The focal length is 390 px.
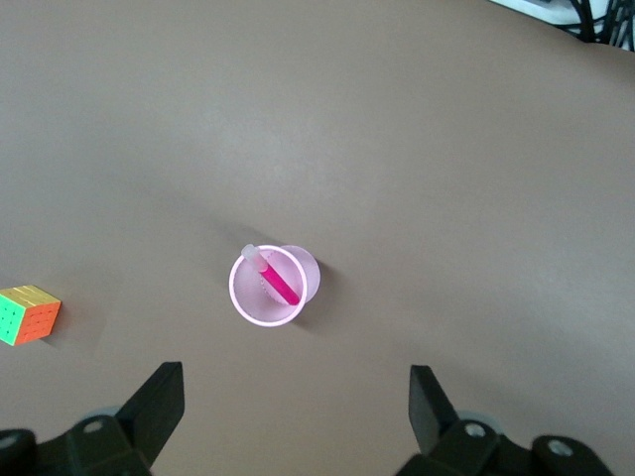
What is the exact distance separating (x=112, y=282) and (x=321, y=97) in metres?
0.399

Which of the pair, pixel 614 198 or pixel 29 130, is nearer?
pixel 614 198

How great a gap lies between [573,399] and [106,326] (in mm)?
632

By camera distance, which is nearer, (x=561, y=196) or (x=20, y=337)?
(x=561, y=196)

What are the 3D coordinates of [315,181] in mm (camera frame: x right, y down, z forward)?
(-7, -78, 501)

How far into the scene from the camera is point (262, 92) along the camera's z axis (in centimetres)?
50.9

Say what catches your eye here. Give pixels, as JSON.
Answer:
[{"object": "pink cup", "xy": [266, 288]}]

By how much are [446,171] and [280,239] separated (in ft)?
0.749

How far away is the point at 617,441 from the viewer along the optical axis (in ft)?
1.468

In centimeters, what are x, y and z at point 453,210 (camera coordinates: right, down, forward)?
(16.4, -3.9, 47.0)

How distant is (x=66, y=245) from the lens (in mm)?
573

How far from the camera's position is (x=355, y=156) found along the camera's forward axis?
19.28 inches

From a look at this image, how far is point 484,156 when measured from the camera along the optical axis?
0.461 meters

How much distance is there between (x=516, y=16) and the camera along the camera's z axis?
44.9cm

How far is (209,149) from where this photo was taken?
0.525 meters

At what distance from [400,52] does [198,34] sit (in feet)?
0.899

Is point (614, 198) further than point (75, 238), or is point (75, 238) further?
point (75, 238)

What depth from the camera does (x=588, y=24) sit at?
1.415 ft
